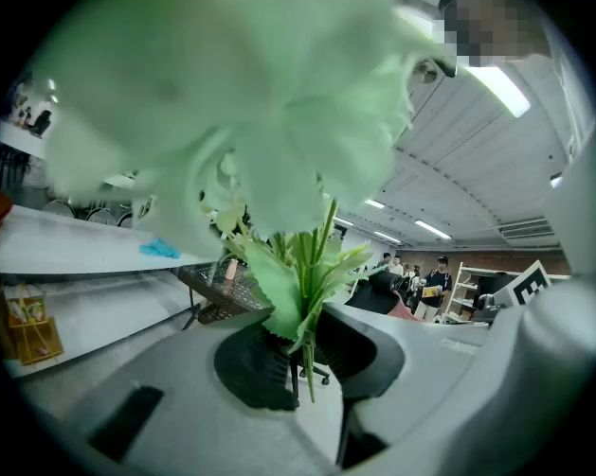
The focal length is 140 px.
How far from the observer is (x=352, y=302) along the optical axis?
1150 millimetres

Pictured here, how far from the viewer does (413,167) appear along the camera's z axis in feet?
5.748

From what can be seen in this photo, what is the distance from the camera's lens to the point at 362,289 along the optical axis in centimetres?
120.8

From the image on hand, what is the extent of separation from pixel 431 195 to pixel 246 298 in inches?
140.52

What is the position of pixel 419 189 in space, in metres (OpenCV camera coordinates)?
(2.466, -0.978, 2.296)

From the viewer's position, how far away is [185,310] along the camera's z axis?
97.4cm

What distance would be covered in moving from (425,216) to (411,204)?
2.156 feet

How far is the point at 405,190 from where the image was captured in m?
2.584

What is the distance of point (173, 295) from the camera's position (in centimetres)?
98.9

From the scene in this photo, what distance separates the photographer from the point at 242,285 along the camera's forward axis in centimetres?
91.0

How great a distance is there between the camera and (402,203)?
10.351ft

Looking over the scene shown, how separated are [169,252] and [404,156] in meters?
3.015

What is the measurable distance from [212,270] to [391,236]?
500.7cm

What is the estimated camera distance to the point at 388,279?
0.891 m

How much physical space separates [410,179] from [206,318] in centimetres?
352.4

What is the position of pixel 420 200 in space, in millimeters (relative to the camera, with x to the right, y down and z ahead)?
(2767, -852, 2586)

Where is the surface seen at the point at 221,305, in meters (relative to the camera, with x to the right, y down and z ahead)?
(-0.398, 0.351, 0.655)
